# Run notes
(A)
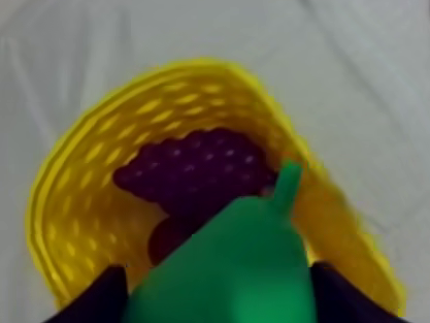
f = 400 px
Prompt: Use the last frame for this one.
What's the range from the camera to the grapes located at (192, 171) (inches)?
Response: 11.2 in.

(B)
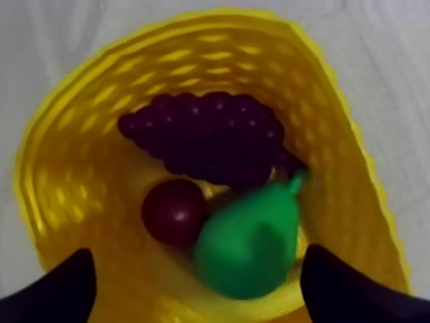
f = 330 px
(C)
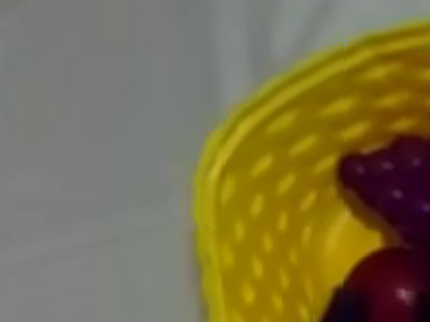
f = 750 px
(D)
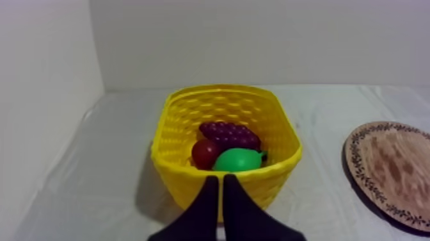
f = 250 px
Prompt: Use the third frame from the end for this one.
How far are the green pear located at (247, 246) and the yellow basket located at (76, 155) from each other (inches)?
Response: 5.0 in.

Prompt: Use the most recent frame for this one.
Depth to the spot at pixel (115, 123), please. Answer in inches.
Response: 21.8 in.

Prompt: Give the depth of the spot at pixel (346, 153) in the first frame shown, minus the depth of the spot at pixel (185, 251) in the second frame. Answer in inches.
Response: 1.9 in.

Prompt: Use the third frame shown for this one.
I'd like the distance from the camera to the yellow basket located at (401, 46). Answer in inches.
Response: 12.6 in.

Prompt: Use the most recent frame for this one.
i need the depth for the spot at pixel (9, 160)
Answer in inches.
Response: 11.8 in.

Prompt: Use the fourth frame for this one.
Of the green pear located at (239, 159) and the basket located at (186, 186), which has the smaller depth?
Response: The basket.

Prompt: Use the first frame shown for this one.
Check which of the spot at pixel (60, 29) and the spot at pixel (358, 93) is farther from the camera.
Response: The spot at pixel (60, 29).

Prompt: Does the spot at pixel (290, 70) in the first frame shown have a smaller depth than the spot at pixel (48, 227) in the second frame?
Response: Nope.

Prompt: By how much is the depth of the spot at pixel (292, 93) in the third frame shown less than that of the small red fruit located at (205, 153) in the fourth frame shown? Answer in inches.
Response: 2.0 in.

